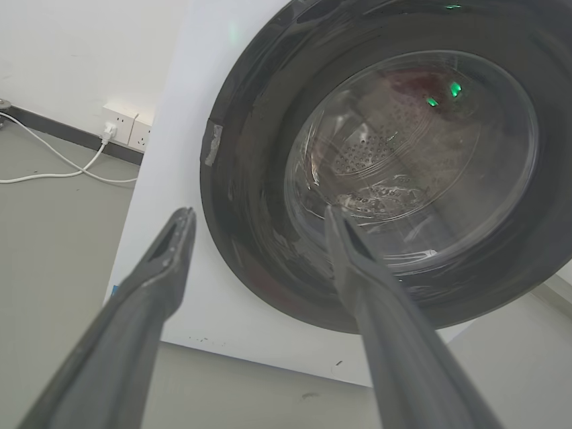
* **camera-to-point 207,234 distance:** 46.5 centimetres
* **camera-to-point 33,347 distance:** 54.2 centimetres
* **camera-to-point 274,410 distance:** 64.7 centimetres
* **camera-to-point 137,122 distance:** 100.5 centimetres
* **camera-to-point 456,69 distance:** 35.9 centimetres
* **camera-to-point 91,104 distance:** 96.6 centimetres
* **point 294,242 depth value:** 46.2 centimetres
